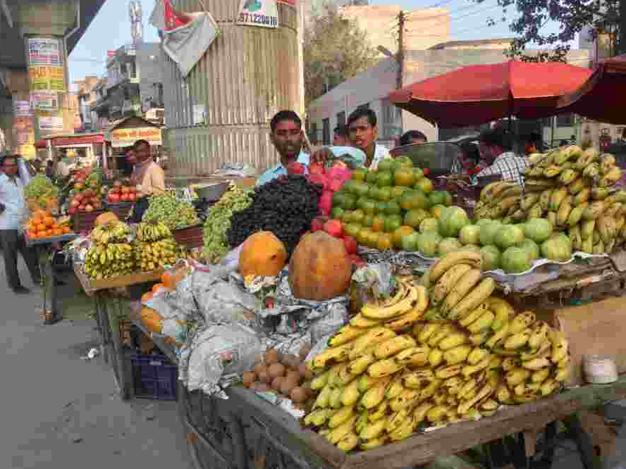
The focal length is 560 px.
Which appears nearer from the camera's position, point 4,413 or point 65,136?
point 4,413

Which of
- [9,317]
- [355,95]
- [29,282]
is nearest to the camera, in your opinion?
[9,317]

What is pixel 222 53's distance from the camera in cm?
753

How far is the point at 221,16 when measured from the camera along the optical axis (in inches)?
291

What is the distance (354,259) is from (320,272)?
13.9 inches

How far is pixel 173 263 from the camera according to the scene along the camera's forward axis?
4.70 meters

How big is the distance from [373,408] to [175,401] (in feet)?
10.3

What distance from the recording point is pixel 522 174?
2.77 m

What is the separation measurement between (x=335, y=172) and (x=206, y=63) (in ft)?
15.5

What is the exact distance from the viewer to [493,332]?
206cm

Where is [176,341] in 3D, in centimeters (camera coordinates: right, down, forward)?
(-71, 56, 289)

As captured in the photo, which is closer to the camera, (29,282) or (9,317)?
(9,317)

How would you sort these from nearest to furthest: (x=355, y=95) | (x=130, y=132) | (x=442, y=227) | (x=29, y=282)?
(x=442, y=227), (x=29, y=282), (x=130, y=132), (x=355, y=95)

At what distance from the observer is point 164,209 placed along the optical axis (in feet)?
17.4

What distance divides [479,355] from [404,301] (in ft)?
1.05

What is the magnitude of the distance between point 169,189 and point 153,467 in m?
3.79

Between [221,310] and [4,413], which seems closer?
[221,310]

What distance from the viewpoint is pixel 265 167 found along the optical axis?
26.8 ft

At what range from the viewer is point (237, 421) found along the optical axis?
262 centimetres

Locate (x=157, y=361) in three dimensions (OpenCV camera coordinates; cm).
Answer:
(-128, 105, 453)

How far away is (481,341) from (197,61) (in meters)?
6.58

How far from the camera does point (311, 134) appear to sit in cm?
3309

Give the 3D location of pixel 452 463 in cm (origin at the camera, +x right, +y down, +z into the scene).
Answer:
(51, 84, 203)
